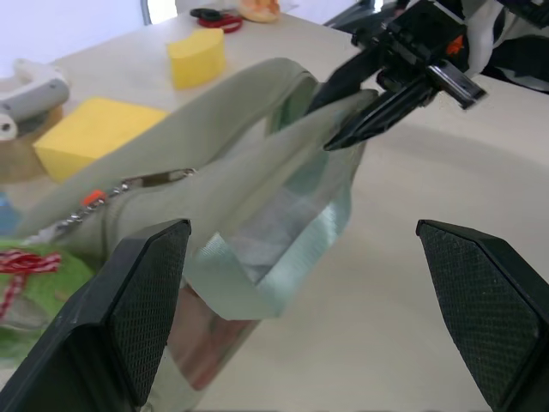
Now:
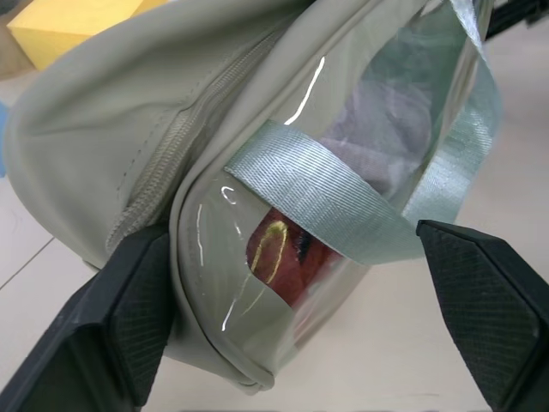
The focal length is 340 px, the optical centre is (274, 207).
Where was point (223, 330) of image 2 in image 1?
out of view
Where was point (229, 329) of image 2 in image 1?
out of view
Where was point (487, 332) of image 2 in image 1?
on the gripper
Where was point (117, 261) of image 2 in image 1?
on the gripper
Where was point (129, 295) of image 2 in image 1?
on the gripper
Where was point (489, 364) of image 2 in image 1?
on the gripper
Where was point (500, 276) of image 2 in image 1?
on the gripper
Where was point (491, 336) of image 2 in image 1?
on the gripper
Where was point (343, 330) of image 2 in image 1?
out of view
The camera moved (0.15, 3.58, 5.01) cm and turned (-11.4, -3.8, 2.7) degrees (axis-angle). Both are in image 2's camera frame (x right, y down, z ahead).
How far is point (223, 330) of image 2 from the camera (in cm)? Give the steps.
Same point in image 1: out of view, so can't triangulate
Depth by eye ≈ 8.9 cm
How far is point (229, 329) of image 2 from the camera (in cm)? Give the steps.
Same point in image 1: out of view, so can't triangulate
Depth by eye ≈ 9.1 cm
